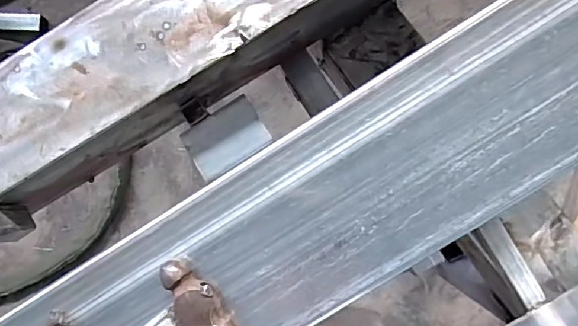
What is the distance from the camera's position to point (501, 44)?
1.350 ft

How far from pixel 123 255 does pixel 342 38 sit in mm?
289

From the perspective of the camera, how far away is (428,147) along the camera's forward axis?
1.332 feet

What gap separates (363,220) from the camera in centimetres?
40.0

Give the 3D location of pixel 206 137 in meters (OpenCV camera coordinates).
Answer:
(-0.073, -0.022, 0.412)

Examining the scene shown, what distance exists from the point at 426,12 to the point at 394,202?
2.761 ft

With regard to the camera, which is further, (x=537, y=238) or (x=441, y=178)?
(x=537, y=238)

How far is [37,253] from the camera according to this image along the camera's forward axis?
1078 mm

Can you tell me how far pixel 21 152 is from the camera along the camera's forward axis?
1.192ft

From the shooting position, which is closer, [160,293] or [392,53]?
[160,293]

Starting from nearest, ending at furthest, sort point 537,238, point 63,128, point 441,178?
1. point 63,128
2. point 441,178
3. point 537,238

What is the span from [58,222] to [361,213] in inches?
36.79

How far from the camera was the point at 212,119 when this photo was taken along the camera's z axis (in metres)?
0.415

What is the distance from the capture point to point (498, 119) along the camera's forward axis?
1.333 feet

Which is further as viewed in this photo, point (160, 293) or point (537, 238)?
point (537, 238)

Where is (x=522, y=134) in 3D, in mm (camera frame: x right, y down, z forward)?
(188, -23, 405)

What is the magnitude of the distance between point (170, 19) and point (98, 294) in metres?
0.244

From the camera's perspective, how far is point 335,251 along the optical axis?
0.398m

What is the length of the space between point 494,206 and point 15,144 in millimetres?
391

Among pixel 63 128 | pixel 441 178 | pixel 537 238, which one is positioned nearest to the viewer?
pixel 63 128

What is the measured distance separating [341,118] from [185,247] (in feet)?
0.571

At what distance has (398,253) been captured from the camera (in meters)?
0.398

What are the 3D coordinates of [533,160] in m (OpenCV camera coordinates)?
(0.195, -0.002, 0.402)
